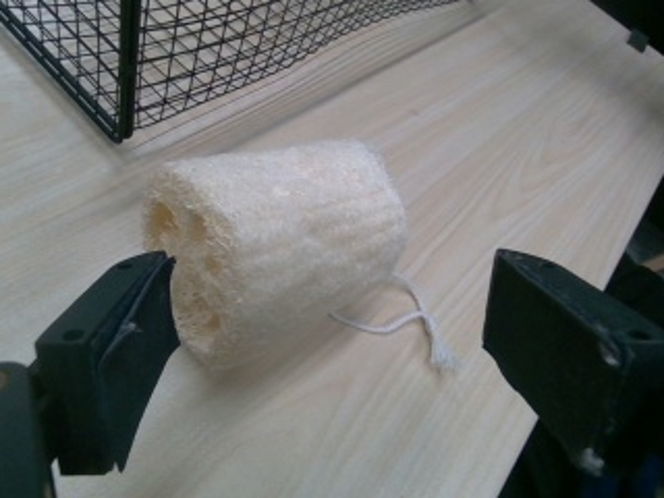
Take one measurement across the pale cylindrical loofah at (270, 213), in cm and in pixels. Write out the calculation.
Real span ≈ 5.7 cm
Endpoints: (248, 154), (311, 324)
Span in pixels = √((311 - 248)² + (324 - 154)²) = 181 px
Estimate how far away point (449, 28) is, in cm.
36.1
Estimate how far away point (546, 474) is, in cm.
23.4
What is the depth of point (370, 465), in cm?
15.9
